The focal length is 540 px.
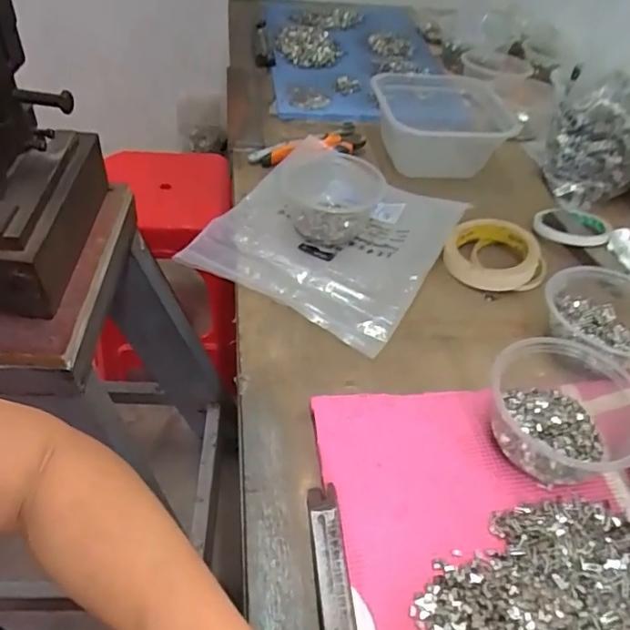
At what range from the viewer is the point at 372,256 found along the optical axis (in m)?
0.595

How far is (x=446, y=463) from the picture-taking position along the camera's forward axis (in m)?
0.417

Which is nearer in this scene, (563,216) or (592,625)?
(592,625)

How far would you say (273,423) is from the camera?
447 mm

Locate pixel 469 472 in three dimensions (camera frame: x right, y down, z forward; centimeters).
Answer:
(11.8, 12.1, 41.5)

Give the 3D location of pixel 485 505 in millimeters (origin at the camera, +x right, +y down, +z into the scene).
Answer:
(125, 139, 397)

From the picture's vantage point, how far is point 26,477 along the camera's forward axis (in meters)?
0.304

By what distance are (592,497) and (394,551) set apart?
0.163m

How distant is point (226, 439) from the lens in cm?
113.0

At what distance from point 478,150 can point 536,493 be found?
45.4 cm

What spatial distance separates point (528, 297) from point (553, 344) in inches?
6.04

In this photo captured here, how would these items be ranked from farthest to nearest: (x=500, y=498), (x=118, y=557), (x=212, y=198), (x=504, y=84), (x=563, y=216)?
(x=212, y=198) → (x=504, y=84) → (x=563, y=216) → (x=500, y=498) → (x=118, y=557)

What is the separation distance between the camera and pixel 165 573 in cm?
28.9

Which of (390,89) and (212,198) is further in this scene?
(212,198)

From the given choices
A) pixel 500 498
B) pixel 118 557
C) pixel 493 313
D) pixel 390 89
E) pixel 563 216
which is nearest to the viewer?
pixel 118 557

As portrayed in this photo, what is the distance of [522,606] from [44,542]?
285 millimetres

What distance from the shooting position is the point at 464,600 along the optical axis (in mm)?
342

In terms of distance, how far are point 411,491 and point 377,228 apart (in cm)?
32.3

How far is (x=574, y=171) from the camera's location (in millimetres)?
692

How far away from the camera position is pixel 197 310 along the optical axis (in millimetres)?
1446

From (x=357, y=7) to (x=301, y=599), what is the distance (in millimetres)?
1029

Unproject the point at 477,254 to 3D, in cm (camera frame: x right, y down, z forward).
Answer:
(18.6, -6.9, 62.0)

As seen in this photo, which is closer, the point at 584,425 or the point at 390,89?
the point at 584,425
